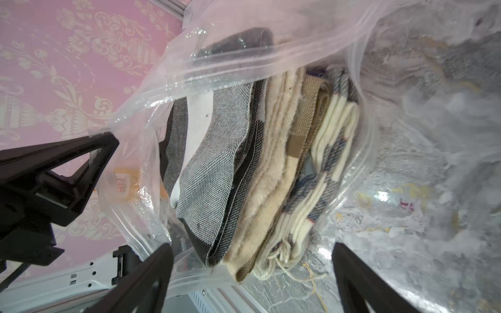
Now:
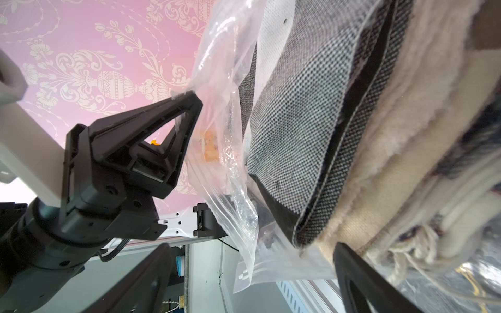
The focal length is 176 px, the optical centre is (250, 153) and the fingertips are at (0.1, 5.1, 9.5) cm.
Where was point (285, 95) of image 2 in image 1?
[203, 171]
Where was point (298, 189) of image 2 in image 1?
[211, 228]
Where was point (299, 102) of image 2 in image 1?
[211, 175]
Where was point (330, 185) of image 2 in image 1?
[230, 224]
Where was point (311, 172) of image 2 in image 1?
[218, 217]
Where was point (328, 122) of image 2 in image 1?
[227, 188]
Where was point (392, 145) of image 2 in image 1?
[260, 198]
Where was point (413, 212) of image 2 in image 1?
[277, 234]
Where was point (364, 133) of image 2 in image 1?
[247, 192]
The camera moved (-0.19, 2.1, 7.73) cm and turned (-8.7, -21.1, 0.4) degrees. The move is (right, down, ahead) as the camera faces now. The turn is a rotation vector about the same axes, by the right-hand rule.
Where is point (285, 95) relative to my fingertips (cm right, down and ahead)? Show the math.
In image 1: (203, 171)
Lens distortion: small, but non-square pixels can throw off triangulation
Estimated depth ≈ 10.6 cm
Right of the camera ≈ 2.1 cm
Down from the camera ≈ -3.3 cm
Offset = (right, down, depth) - fingertips = (2.1, -3.3, 10.6) - (0.1, 5.1, 9.5) = (2.0, -8.4, 1.1) cm
Would closing now pinch that exact spot? no
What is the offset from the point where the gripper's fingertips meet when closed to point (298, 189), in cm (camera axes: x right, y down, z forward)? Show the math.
In image 1: (211, 228)
Lens distortion: small
With the camera's turn undone = (211, 228) rotated by (8.7, 21.1, -0.4) degrees = (277, 197)
Shift in x = 277 - 298 = -21 px
Pixels from centre = 277 - 250 = 27 px
Depth = (focal length × move right - pixels from centre × move ahead) / shift = (176 × (-0.19) - 27 × 7.73) / (-21) = (-33.44 - 208.71) / (-21) = -242.15 / (-21) = 11.5 cm
Right of the camera ≈ 3.2 cm
Down from the camera ≈ 2.2 cm
Offset = (right, down, depth) - fingertips = (3.2, 2.2, 11.5) - (0.1, 5.1, 9.5) = (3.1, -2.9, 2.0) cm
Would closing now pinch that exact spot? no
